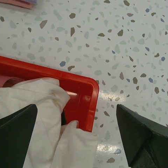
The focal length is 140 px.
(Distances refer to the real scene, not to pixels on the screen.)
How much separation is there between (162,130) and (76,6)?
378 mm

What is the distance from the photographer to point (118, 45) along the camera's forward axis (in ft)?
1.227

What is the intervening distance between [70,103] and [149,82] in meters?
0.229

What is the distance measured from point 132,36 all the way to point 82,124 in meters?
0.286

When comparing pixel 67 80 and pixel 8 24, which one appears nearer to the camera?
pixel 67 80

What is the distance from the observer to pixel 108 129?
331 mm

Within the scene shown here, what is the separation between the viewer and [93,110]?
25.1 cm

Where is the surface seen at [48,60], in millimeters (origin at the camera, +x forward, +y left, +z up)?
(326, 84, 57)

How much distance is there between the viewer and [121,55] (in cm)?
37.1

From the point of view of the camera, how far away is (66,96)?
27.0 cm

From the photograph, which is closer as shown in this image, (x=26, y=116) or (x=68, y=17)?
(x=26, y=116)

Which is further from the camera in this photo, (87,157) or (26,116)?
(87,157)

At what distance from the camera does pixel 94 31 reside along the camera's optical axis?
1.199ft

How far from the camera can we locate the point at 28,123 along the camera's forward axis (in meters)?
0.124

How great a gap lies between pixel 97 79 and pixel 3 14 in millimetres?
275

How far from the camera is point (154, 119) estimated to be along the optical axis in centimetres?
36.3

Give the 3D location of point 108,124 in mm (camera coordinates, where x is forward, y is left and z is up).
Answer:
(333, -60, -99)
